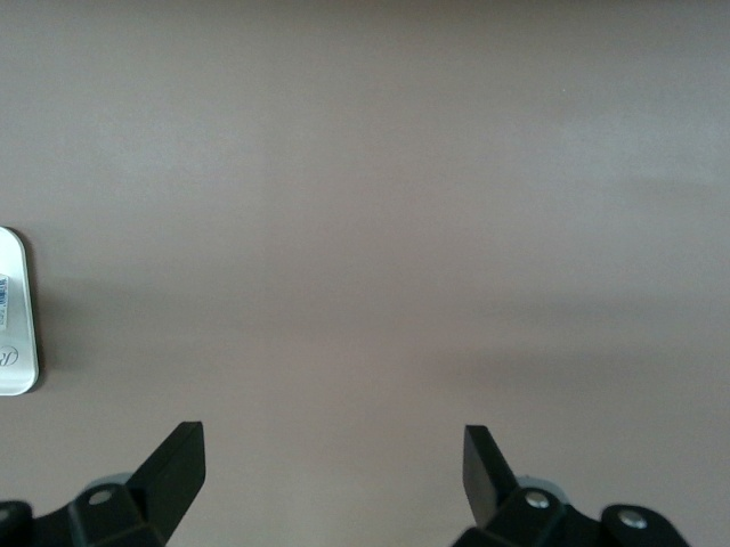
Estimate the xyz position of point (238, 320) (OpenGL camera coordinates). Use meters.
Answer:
(-0.165, -0.058, -0.563)

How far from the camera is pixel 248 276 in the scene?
55.4cm

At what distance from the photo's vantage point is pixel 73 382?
579mm

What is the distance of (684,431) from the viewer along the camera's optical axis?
0.58 meters

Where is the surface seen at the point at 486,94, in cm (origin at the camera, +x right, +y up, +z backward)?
(14.0, 21.4, -51.8)

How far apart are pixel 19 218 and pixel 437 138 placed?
1.721 ft

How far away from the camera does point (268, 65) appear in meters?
0.51

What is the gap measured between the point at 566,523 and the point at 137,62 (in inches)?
23.84

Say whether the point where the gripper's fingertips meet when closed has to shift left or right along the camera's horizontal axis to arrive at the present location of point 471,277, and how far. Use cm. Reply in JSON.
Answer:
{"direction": "right", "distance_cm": 14.0}

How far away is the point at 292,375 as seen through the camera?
0.57 m

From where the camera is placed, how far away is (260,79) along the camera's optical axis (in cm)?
51.7

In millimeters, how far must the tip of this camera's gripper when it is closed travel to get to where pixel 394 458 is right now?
470

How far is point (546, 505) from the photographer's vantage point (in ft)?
0.33

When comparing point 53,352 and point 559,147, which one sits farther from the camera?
point 53,352

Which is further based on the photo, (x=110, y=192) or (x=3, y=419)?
(x=3, y=419)

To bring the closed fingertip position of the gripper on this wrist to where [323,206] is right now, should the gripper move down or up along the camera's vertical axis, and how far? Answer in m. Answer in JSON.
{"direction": "up", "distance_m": 0.143}

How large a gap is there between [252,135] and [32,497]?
58.2 cm

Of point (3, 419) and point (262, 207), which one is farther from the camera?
point (3, 419)

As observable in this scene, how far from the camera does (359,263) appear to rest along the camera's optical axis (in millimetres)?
550

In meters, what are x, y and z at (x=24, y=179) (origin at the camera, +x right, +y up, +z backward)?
(-0.422, 0.118, -0.536)

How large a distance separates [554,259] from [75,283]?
605 millimetres

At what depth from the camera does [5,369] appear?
1.876 feet

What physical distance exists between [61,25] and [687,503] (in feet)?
3.28

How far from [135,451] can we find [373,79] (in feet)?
1.89

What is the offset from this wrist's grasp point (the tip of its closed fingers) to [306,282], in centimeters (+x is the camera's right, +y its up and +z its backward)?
(-6.6, 5.1, -39.1)
